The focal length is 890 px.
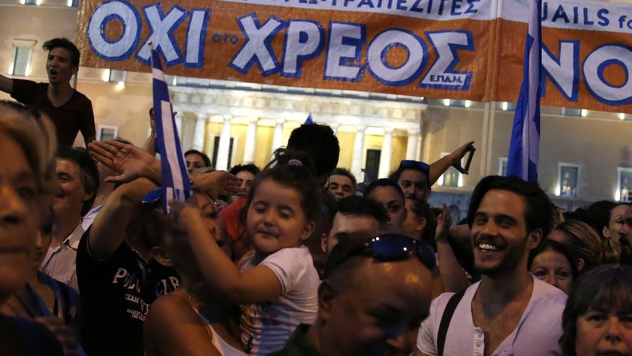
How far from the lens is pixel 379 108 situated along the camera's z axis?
46.5 meters

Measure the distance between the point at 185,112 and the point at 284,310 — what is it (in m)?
46.6

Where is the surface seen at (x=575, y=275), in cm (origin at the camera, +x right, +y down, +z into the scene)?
(139, 53, 472)

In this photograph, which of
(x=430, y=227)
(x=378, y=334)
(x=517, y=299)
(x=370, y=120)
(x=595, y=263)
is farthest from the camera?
(x=370, y=120)

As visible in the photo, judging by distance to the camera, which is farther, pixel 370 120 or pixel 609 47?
pixel 370 120

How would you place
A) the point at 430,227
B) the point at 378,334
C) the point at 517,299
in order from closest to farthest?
the point at 378,334 < the point at 517,299 < the point at 430,227

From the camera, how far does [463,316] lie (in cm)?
378

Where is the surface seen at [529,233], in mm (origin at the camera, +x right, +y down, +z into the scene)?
(973, 252, 4007)

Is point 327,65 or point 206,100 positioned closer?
point 327,65

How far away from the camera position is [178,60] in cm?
905

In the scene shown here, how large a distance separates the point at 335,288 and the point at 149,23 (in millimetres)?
7228

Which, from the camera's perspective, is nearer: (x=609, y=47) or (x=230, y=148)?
(x=609, y=47)

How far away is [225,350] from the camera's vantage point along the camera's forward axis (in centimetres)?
303

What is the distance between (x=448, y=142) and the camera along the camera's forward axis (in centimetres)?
4509

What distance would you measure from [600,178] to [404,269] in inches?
1688

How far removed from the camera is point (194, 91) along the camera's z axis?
48.6 meters

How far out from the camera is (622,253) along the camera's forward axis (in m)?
5.67

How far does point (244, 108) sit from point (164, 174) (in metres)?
45.9

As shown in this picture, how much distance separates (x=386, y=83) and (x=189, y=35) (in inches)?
81.2

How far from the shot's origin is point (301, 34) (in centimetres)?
905

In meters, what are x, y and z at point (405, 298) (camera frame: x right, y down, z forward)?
(0.22, 0.30, 2.18)

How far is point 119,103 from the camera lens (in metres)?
45.2

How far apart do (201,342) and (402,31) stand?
6.52 meters
